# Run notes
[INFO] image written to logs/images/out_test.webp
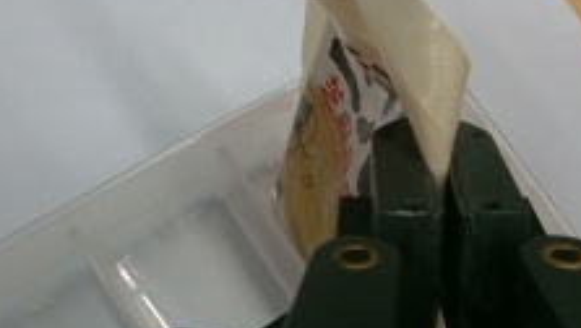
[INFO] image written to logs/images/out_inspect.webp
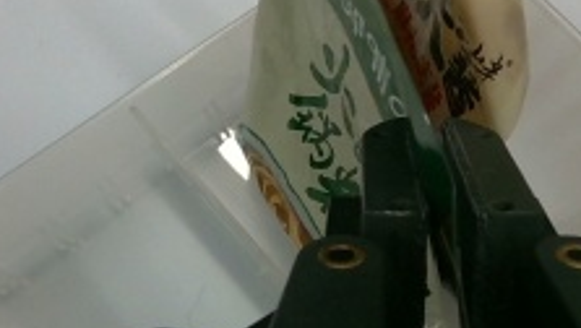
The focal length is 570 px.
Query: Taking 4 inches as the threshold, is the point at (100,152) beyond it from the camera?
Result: yes
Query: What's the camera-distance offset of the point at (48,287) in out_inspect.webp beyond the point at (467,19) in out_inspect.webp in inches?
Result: 5.2 inches
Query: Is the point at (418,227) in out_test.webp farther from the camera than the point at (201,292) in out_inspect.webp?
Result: no
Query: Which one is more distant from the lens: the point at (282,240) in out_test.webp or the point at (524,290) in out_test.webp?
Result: the point at (282,240) in out_test.webp
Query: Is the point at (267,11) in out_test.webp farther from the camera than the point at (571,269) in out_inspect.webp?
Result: yes
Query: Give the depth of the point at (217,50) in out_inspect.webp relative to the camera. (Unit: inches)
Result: 10.3 inches
